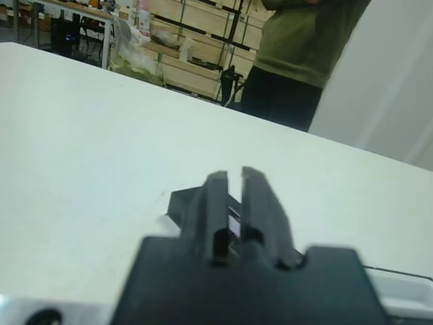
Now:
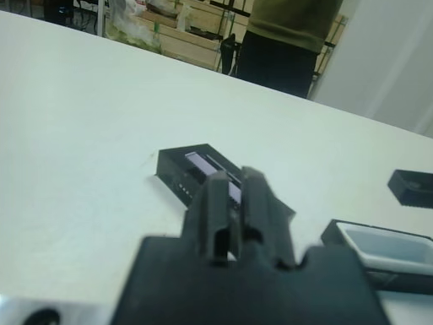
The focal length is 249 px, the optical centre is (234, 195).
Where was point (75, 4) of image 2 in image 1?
[81, 32]
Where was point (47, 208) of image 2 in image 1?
[63, 251]
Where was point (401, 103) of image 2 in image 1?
[393, 131]
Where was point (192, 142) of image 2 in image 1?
[199, 179]
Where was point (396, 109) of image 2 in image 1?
[389, 137]
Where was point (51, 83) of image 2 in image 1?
[65, 120]
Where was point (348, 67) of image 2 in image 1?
[341, 97]
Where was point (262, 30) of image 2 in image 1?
[262, 65]
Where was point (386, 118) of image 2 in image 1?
[380, 145]
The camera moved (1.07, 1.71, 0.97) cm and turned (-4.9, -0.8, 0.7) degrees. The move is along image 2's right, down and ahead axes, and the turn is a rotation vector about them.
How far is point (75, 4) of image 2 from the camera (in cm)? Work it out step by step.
Match in image 1: (81, 32)
Lens distortion: too large to triangulate
Estimated depth ≈ 296.7 cm
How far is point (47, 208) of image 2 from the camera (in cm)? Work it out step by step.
Match in image 1: (63, 251)
Lens distortion: small
Without the rotation = (63, 251) rotated by (4.9, 0.8, -0.7) degrees = (71, 231)
Disparity in x = 71 - 47 = 24 px
Pixels from centre = 71 - 234 = -163 px
Depth = (focal length * move right - pixels from centre * move ahead) / disparity = (249 * 1.07 - (-163) * 0.97) / 24 = (266.43 - (-158.11)) / 24 = 424.54 / 24 = 17.7 cm
